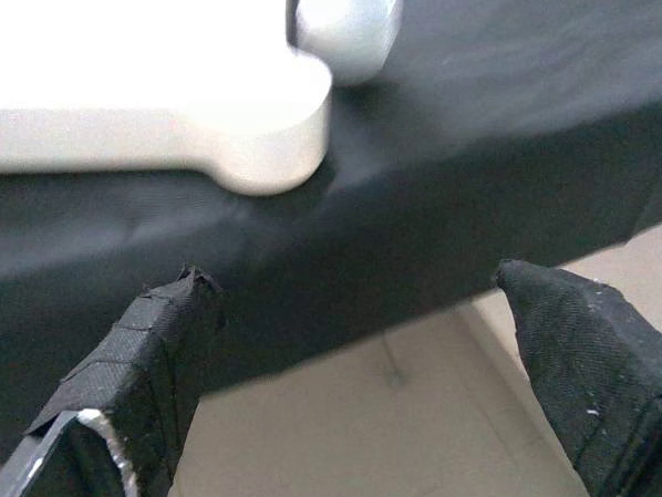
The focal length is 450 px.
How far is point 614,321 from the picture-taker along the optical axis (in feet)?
0.239

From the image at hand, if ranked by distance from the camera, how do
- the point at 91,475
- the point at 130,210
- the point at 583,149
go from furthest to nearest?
the point at 583,149 → the point at 130,210 → the point at 91,475

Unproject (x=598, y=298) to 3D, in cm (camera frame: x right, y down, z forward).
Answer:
(4.7, 0.9, 7.9)

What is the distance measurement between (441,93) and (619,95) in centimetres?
9.9

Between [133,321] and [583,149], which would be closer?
[133,321]

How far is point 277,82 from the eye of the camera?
18.9 cm

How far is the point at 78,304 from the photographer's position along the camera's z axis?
178 millimetres

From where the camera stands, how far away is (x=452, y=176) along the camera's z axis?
21.8cm

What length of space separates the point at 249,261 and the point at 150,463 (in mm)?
126

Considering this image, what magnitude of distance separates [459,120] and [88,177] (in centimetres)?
18.2

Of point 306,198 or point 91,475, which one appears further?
point 306,198

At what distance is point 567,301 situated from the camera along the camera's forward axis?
0.082 meters

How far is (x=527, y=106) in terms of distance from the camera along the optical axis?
9.48 inches

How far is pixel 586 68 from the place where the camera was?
0.267 m

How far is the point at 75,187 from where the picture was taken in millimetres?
195

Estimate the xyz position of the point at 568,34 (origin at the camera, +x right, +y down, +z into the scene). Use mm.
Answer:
(158, -142, 296)

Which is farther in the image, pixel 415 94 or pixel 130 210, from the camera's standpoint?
pixel 415 94

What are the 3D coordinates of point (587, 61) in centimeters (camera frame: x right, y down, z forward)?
(15.7, -11.4, 27.2)

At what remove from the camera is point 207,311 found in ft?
0.317

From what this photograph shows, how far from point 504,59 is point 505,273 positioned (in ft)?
0.717

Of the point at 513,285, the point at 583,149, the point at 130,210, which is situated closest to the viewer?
the point at 513,285

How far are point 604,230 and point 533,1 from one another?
17.9 centimetres

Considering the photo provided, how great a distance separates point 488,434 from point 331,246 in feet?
2.372
